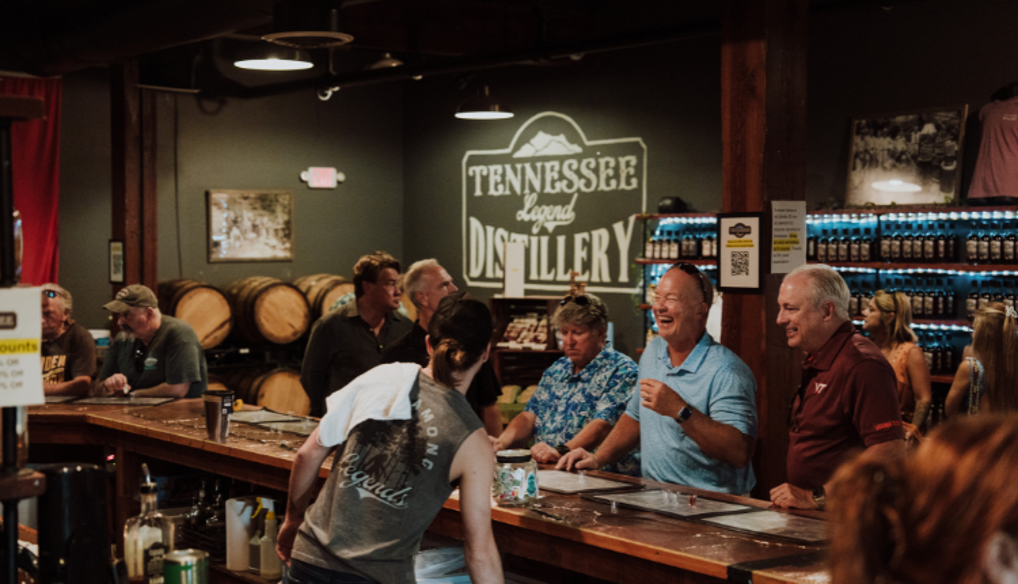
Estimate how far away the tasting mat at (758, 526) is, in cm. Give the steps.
Endpoints: (702, 518), (826, 538)
True size ≈ 33.6 cm
Size in pixels = √((826 − 702)² + (538 − 518)²) = 126 px
Focal length ≈ 1040 px
Distance = focal length × true size / size in pixels = 1040 × 33.6 / 126 = 277.3 cm
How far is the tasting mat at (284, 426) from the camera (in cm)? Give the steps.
Endpoints: (257, 425), (318, 425)
True size ≈ 27.2 cm
Size in pixels = 318 − 257 = 61 px
Distance = focal length × true size / size in pixels = 1040 × 27.2 / 61 = 463.7 cm
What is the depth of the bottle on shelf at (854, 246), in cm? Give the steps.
Endpoints: (855, 228), (854, 261)
True size ≈ 23.9 cm
Size in pixels = √((855 − 854)² + (261 − 228)²) = 33 px
Distance = focal length × true size / size in pixels = 1040 × 23.9 / 33 = 753.2 cm
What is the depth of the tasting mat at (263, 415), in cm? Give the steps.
Endpoints: (232, 421), (305, 417)
True size ≈ 34.7 cm
Size in pixels = √((305 − 232)² + (421 − 417)²) = 73 px
Distance = focal length × true size / size in pixels = 1040 × 34.7 / 73 = 494.4 cm
